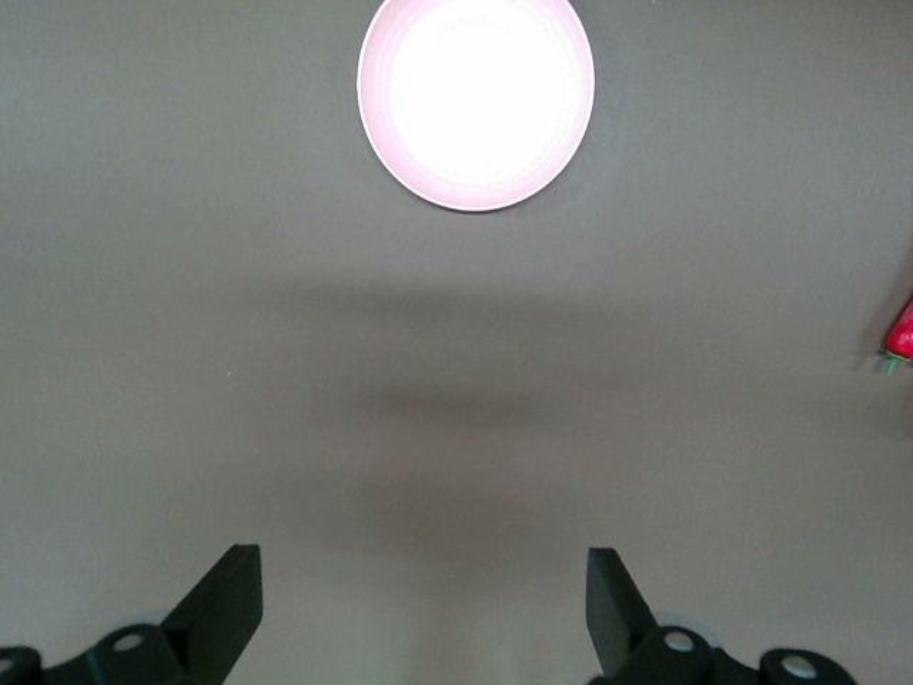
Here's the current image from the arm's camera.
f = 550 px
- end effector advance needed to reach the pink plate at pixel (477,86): 33.3 centimeters
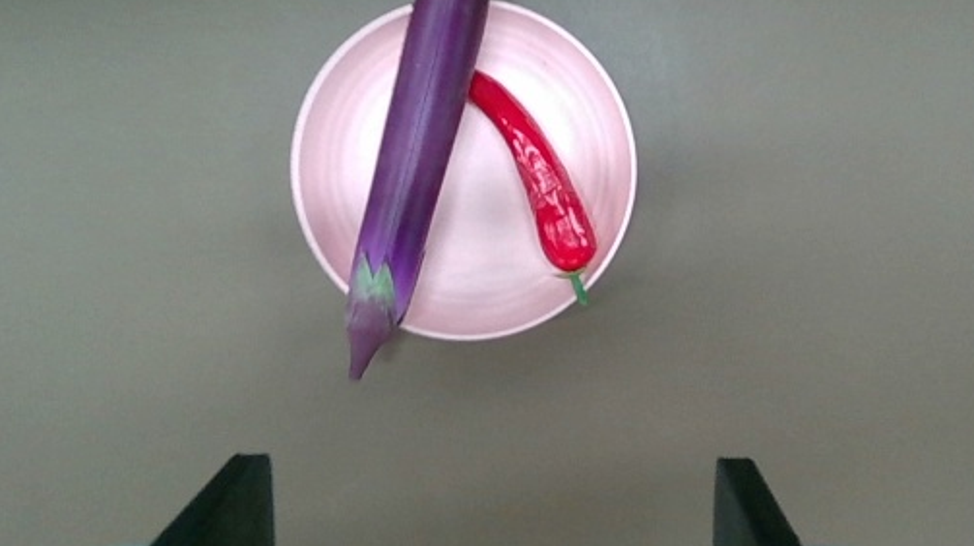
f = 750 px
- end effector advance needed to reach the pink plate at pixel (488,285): 29.3 centimeters
